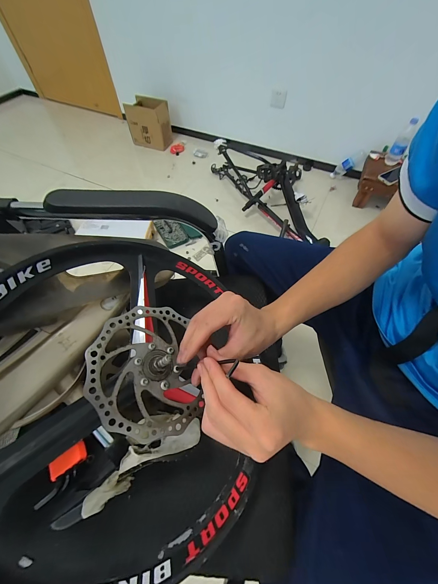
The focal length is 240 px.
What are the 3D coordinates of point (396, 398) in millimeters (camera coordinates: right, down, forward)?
(280, 167, 374)

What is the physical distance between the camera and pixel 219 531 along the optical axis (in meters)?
0.28

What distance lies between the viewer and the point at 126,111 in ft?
4.85

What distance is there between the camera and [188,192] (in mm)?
1457

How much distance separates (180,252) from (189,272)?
796 millimetres

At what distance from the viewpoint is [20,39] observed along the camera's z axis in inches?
68.49

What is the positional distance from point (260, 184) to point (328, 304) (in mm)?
1282

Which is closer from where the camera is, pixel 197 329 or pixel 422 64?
pixel 197 329

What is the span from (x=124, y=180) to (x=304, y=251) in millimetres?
1370

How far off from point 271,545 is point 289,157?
1879mm

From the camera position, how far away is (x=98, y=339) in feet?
0.87

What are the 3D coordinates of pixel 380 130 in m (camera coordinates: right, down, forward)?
(0.935, -0.931, 1.374)

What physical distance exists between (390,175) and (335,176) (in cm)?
31.5

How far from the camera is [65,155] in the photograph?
141.6 cm

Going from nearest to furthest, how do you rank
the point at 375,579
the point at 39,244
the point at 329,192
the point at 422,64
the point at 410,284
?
the point at 375,579
the point at 39,244
the point at 410,284
the point at 422,64
the point at 329,192

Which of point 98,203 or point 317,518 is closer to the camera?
point 317,518

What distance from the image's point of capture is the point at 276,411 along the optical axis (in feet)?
0.68

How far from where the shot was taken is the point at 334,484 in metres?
0.33

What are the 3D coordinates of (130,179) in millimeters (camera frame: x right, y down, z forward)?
(-560, -709, 1498)

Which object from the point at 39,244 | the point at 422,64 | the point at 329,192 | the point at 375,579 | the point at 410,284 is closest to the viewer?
the point at 375,579

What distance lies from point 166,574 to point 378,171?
1731 mm

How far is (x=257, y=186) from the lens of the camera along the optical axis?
4.706ft

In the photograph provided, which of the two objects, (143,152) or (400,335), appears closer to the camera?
(400,335)
